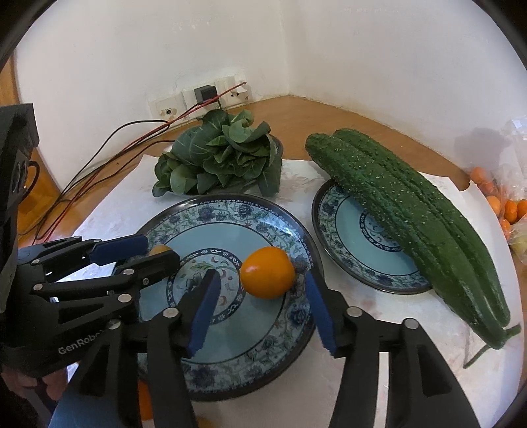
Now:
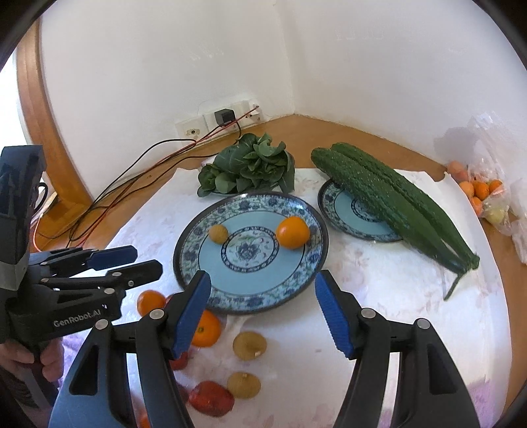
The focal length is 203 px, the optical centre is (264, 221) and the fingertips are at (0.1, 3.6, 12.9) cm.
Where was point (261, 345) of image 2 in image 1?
out of view
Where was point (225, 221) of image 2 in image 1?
[178, 235]
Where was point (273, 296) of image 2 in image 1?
[231, 373]
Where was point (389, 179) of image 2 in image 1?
[418, 191]
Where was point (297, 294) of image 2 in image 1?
[265, 383]
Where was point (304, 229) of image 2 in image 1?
[287, 266]
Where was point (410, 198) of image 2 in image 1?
[447, 223]
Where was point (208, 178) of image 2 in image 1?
[165, 171]
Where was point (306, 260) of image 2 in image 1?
[286, 318]
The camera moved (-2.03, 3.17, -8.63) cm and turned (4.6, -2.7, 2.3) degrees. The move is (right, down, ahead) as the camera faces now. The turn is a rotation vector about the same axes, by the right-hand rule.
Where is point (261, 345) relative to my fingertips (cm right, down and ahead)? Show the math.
Same point in image 1: out of view, so can't triangulate
Depth by eye: about 13.5 cm
Right of the camera: about -0.2 cm
Down from the camera: about 9.6 cm
From the fingertips = (right, down, depth) - fingertips = (-0.2, 9.6, 13.5) - (0.1, 3.6, 12.9) = (-0.3, 6.0, 0.6) cm
Is that point where the fingertips would close? no
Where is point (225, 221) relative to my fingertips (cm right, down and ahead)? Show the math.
Same point in image 1: (178, 235)
Lens distortion: too large to triangulate
Depth by eye: about 27.0 cm
Right of the camera = (x - centre x) * depth / focal length = (225 - 264) * 27.0 / 203 = -5.2 cm
Down from the camera = (y - centre y) * depth / focal length = (221 - 221) * 27.0 / 203 = 0.0 cm
From the fingertips = (right, down, depth) - fingertips = (-5.2, 0.0, 27.0) - (0.1, 3.6, 12.9) = (-5.3, -3.6, 14.1) cm
Is that point where the fingertips would close? no
